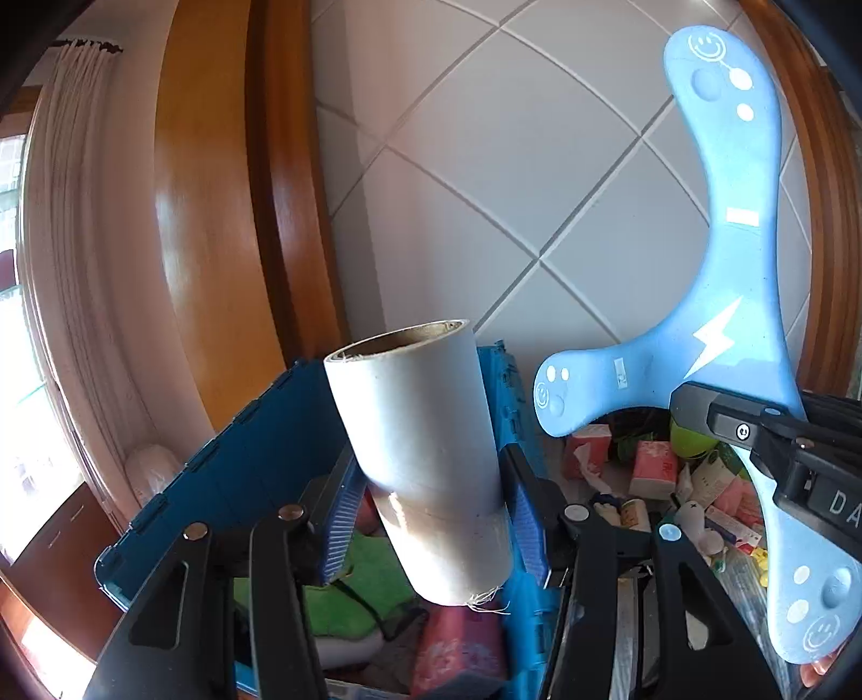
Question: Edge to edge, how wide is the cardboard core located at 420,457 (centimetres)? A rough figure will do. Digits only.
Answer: 4

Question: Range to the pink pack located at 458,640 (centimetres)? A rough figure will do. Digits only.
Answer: 19

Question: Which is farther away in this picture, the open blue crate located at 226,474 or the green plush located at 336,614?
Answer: open blue crate

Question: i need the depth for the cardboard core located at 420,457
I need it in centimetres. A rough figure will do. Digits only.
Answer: 9

